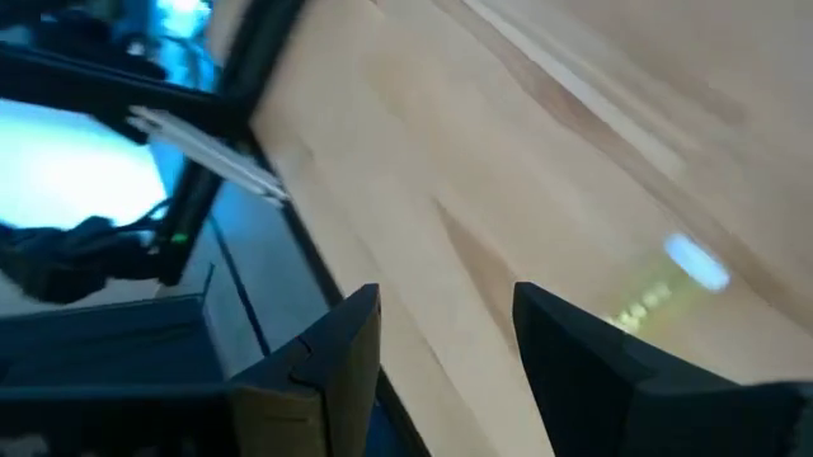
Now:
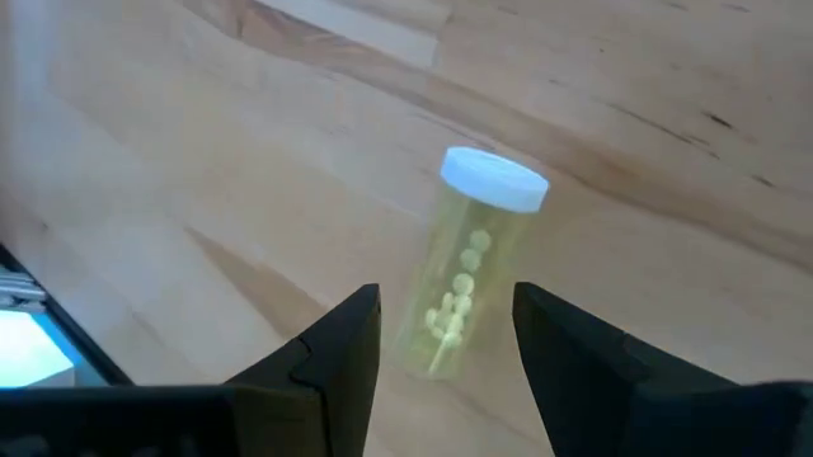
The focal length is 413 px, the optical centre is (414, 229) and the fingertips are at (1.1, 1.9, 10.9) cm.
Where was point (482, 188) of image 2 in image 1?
[685, 264]
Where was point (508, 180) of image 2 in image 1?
[704, 267]
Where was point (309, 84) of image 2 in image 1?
[579, 152]
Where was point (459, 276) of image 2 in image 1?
[636, 304]
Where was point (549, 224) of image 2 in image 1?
[721, 302]
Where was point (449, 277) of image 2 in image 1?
[628, 302]
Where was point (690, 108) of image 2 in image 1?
out of view
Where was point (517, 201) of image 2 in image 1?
[706, 279]
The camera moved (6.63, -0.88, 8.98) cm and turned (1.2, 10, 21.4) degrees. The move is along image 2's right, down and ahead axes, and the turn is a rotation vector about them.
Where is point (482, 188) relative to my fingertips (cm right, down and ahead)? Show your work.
In image 1: (685, 264)
Lens distortion: small
Corrected for the turn = (685, 264) rotated by (-1.2, -10, -21.4) degrees = (589, 189)
Shift in x = 589 - 482 = 107 px
Pixels from centre = 589 - 414 = 175 px
Depth = (focal length × move right - pixels from centre × move ahead) / shift = (413 × 6.63 - 175 × 8.98) / 107 = (2738.19 - 1571.5) / 107 = 1166.69 / 107 = 10.9 cm
Right of the camera = (x - centre x) × depth / focal length = (482 - 414) × 10.9 / 413 = 1.8 cm
Down from the camera = (y - centre y) × depth / focal length = (188 - 229) × 10.9 / 413 = -1.1 cm
From the fingertips = (right, down, depth) - fingertips = (1.8, -1.1, 10.9) - (1.1, 1.9, 10.9) = (0.7, -3.0, 0.0) cm
If I closed now, would that point be between the fingertips? no
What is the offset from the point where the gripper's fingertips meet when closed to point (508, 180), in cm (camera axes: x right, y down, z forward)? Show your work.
In image 1: (704, 267)
Lens distortion: small
Corrected for the turn = (704, 267) rotated by (-1.2, -10, -21.4) degrees = (605, 186)
Shift in x = 605 - 508 = 97 px
Pixels from centre = 605 - 414 = 191 px
Depth = (focal length × move right - pixels from centre × move ahead) / shift = (413 × 6.63 - 191 × 8.98) / 97 = (2738.19 - 1715.18) / 97 = 1023.01 / 97 = 10.5 cm
Right of the camera = (x - centre x) × depth / focal length = (508 - 414) × 10.5 / 413 = 2.4 cm
Down from the camera = (y - centre y) × depth / focal length = (180 - 229) × 10.5 / 413 = -1.2 cm
From the fingertips = (right, down, depth) - fingertips = (2.4, -1.2, 10.5) - (1.1, 1.9, 10.9) = (1.3, -3.1, -0.4) cm
If I closed now, would that point be between the fingertips? no
